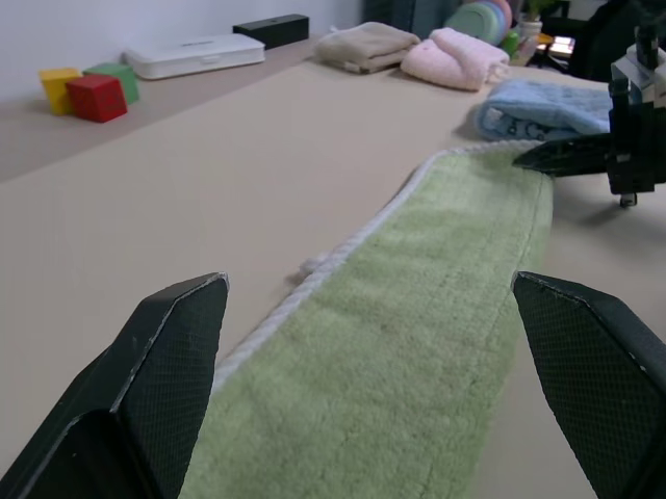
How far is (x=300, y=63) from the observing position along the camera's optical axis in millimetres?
671

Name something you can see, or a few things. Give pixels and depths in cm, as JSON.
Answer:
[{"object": "cloth", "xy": [415, 313], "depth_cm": 23.0}]

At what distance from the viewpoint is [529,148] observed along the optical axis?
1.280 ft

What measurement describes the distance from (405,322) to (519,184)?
0.211 metres

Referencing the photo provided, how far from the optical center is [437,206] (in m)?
0.322

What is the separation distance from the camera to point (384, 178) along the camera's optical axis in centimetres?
36.6

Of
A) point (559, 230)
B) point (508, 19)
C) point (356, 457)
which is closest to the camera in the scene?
point (356, 457)

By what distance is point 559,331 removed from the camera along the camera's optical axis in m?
0.082

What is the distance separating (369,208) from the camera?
1.068 feet

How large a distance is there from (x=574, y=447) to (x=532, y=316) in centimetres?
2.8

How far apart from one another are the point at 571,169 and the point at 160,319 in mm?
372

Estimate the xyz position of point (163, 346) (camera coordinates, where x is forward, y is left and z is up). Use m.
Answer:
(0.067, 0.028, -0.016)

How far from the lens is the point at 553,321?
8.5cm

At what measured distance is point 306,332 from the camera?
0.718 feet

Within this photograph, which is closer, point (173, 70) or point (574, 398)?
point (574, 398)

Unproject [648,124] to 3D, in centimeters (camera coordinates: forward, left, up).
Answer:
(29.0, -22.7, 9.1)

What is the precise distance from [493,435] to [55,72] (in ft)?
1.811

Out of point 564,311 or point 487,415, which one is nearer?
point 564,311
